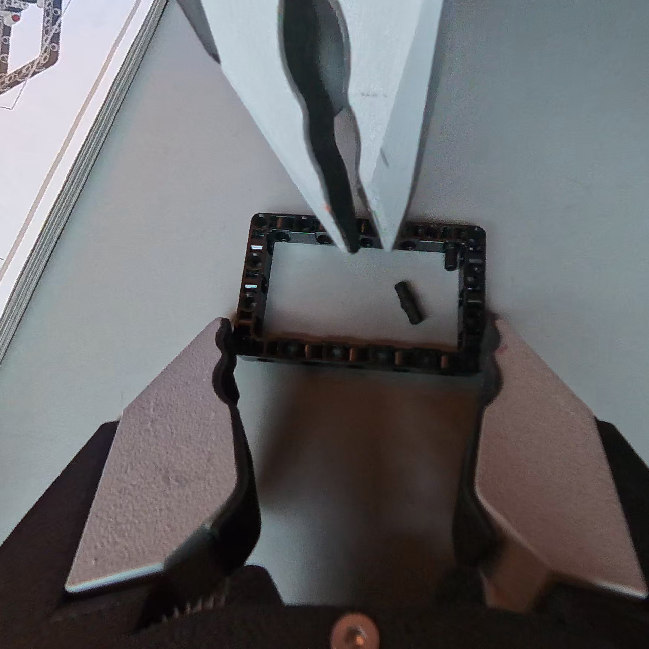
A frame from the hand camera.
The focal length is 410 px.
**Depth-wise, which is further back, pixel (648, 572) or pixel (67, 134)?
[a] pixel (648, 572)
[b] pixel (67, 134)**
[b] pixel (67, 134)

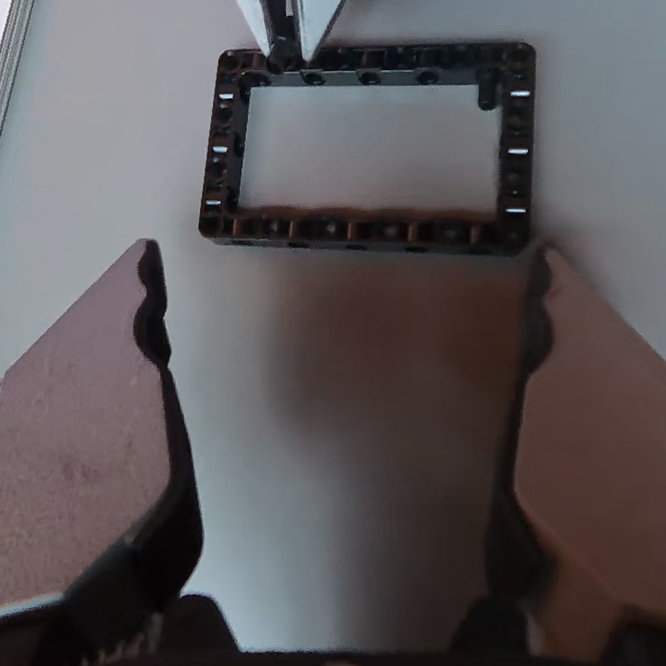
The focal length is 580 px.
**Depth-wise, which is further back, pixel (245, 92) or pixel (148, 627)?
[a] pixel (148, 627)
[b] pixel (245, 92)**
[b] pixel (245, 92)

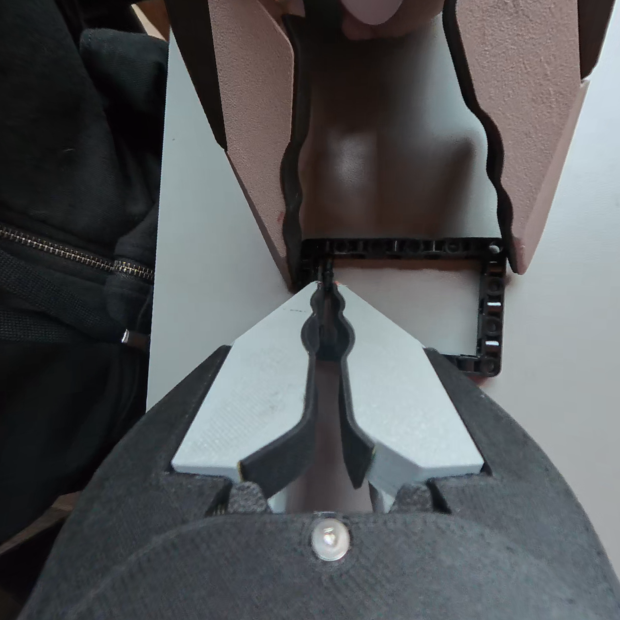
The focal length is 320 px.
**Depth-wise, which is further back, pixel (543, 295) or pixel (424, 443)?
[a] pixel (543, 295)
[b] pixel (424, 443)**
[a] pixel (543, 295)

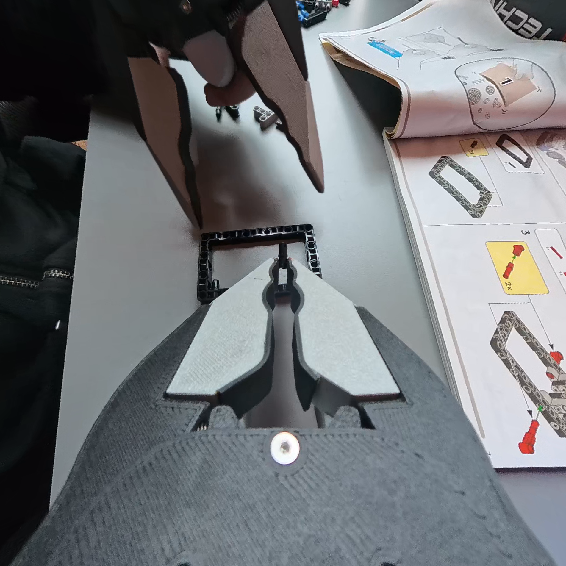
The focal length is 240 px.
**Depth-wise, which is further back, pixel (511, 413) or pixel (64, 318)?
[a] pixel (64, 318)
[b] pixel (511, 413)**
[a] pixel (64, 318)

